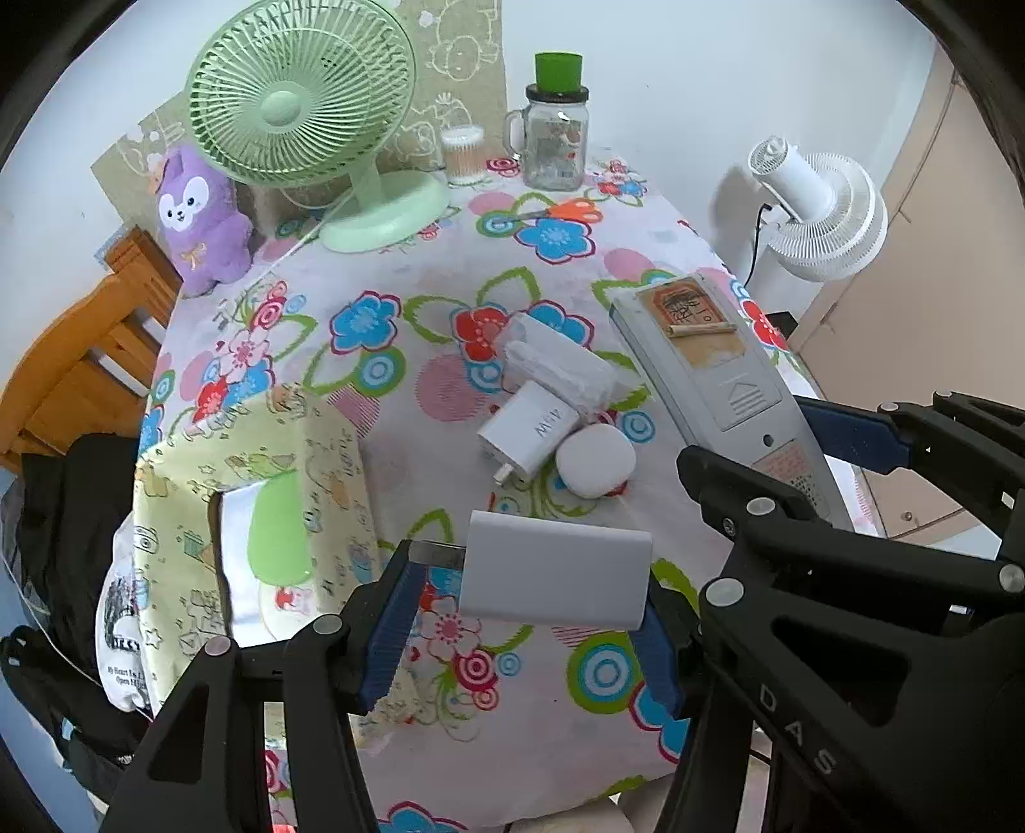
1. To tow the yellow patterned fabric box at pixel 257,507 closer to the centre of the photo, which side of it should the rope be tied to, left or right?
right
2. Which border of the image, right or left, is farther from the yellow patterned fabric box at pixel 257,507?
right
